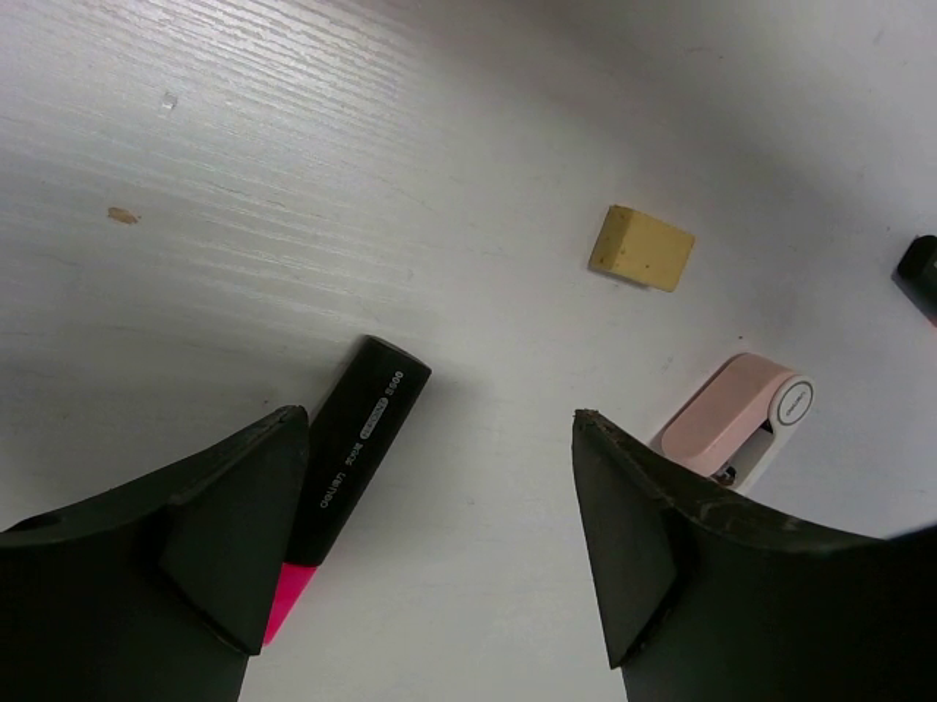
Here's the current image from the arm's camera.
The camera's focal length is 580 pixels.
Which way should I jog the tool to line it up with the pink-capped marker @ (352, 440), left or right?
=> Left
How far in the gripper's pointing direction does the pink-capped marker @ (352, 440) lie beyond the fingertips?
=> 8 millimeters
